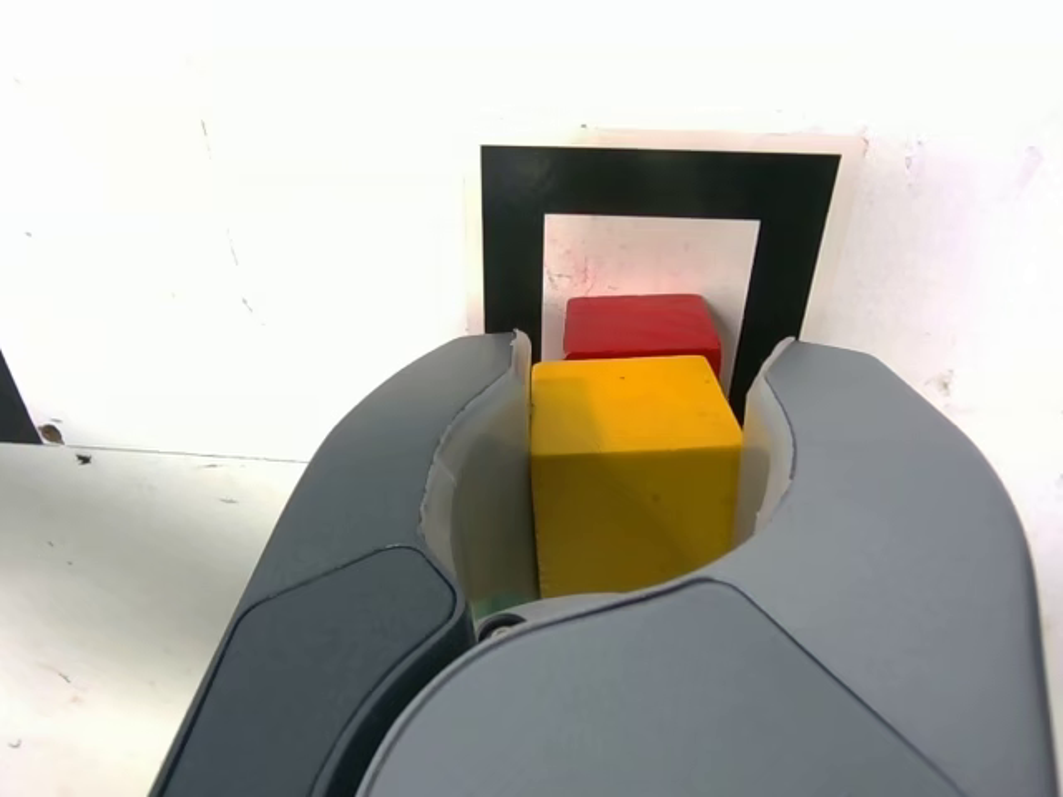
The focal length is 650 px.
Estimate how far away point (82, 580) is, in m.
0.28
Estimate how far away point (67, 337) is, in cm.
21.8
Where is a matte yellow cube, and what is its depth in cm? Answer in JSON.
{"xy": [625, 507], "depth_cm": 12.6}
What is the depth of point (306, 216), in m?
0.19
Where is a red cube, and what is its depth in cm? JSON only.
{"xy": [607, 327], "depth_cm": 17.6}
